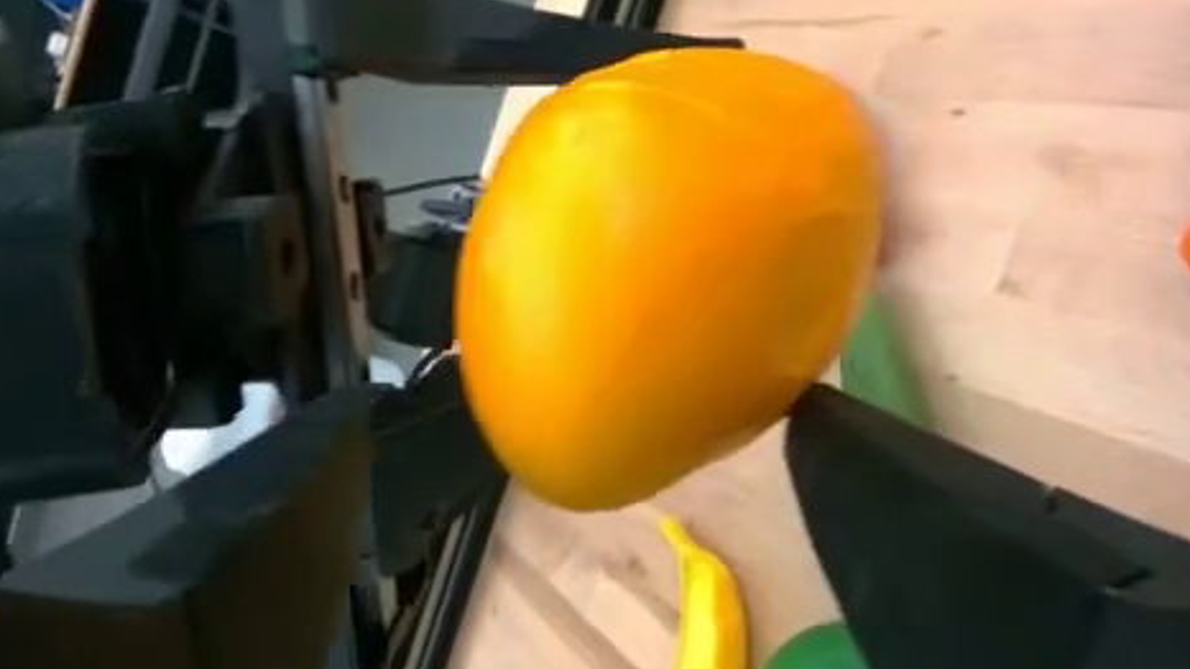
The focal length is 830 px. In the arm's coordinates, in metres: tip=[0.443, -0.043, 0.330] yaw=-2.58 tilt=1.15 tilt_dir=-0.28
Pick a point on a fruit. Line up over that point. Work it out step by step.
Fruit: at (672, 243)
Going straight down, the gripper lands: right of the picture
Error right in the picture ~ 0.029 m, ignoring height (the point only appears left of the landing spot because of the viewpoint)
Error up in the picture ~ 0.012 m
Picture right, in the arm's axes = (cos(yaw), sin(yaw)) = (cos(-2.58), sin(-2.58)) = (-0.846, -0.533)
Picture up, in the arm's axes = (-sin(yaw), cos(yaw)) = (0.533, -0.846)
Move = error right * picture right + error up * picture up = 0.029 * (-0.846, -0.533) + 0.012 * (0.533, -0.846) = (-0.018, -0.026) m
Target = tip + move = (0.443, -0.043) + (-0.018, -0.026) = (0.425, -0.069) m
Distance to move = sqrt((-0.018)**2 + (-0.026)**2) = 0.032 m
Lined up to begin with (within 0.02 m)? 0.032 >= 0.02, so no
